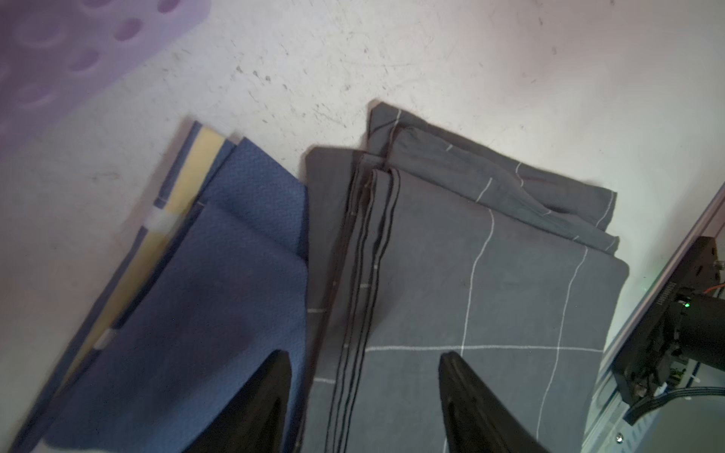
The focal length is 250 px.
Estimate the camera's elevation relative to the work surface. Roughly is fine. roughly 12 cm
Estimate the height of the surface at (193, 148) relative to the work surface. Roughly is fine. roughly 0 cm
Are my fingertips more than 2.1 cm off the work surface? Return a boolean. true
